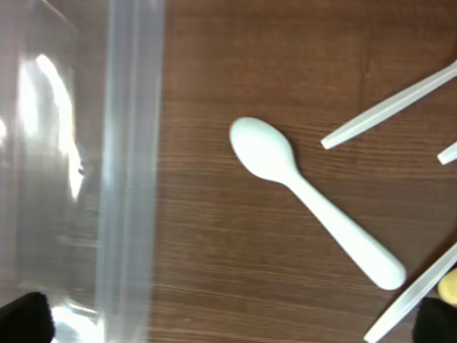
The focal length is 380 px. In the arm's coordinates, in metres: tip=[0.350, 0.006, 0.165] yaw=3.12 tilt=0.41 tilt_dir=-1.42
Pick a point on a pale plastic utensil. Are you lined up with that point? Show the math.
Pale plastic utensil: pixel (260, 142)
Going straight down, the gripper lands at: (251, 217)
Gap right in the image ≈ 0.006 m
Gap up in the image ≈ 0.053 m
Image right, in the arm's axes = (cos(yaw), sin(yaw)) = (cos(3.12), sin(3.12)) = (-1.000, 0.022)
Image up, in the arm's axes = (-sin(yaw), cos(yaw)) = (-0.022, -1.000)
Move = gap right · image right + gap up · image up = 0.006 · (-1.000, 0.022) + 0.053 · (-0.022, -1.000) = (-0.007, -0.053) m
Target = tip + move = (0.350, 0.006) + (-0.007, -0.053) = (0.343, -0.047) m
Length of the move = √((-0.007)² + (-0.053)²) = 0.053 m
Lined up (within 0.02 m)? 0.053 ≥ 0.02, so no
